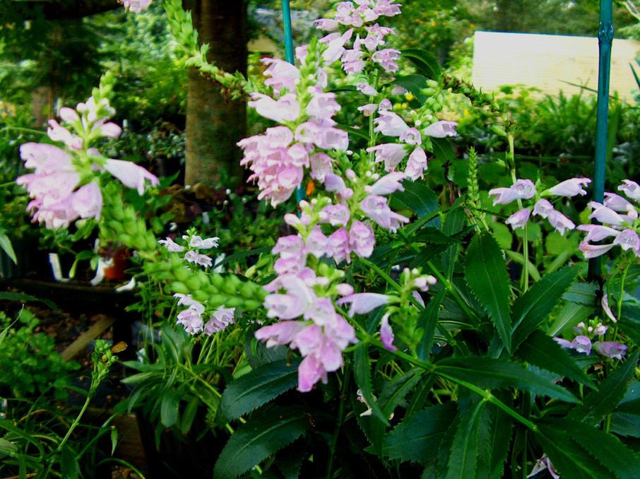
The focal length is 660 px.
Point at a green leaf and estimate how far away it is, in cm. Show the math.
Pixel: (499, 376)
Edges: (436, 363), (577, 400)
Size in the image = sqrt((577 - 436)^2 + (400 - 363)^2) = 146 px
Real size ≈ 9.4 cm
Depth = focal length * real size / size in the image = 660 * 9.4 / 146 = 42.5 cm
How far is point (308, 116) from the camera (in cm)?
41.2
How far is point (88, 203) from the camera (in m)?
0.359
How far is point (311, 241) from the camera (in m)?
0.388
